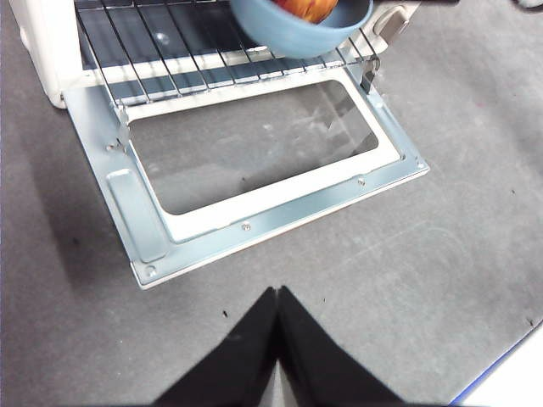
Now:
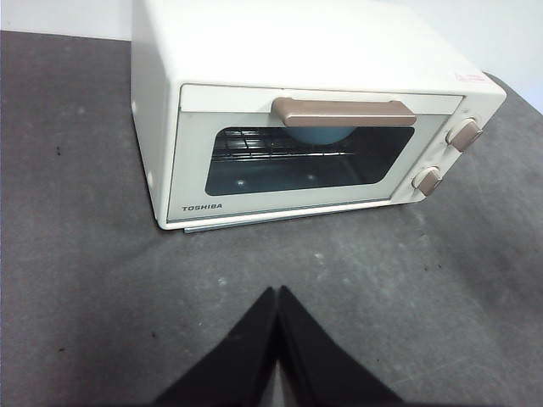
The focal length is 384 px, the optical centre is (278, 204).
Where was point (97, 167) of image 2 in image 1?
out of view
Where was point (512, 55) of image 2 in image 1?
out of view
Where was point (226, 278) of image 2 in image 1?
[157, 164]
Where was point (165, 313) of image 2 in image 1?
[86, 213]
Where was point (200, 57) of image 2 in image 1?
out of view
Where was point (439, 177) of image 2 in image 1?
[406, 19]
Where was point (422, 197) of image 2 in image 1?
[385, 46]
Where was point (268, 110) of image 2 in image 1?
out of view
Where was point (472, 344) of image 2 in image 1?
[430, 207]
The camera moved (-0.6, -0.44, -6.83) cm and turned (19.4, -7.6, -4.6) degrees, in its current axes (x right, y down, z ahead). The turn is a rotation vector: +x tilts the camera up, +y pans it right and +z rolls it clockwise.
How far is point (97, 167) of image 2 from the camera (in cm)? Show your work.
Match in image 1: out of view, so can't triangulate
Estimated depth ≈ 46.7 cm
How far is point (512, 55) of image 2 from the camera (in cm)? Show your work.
Match in image 1: out of view, so can't triangulate
Estimated depth ≈ 102.9 cm
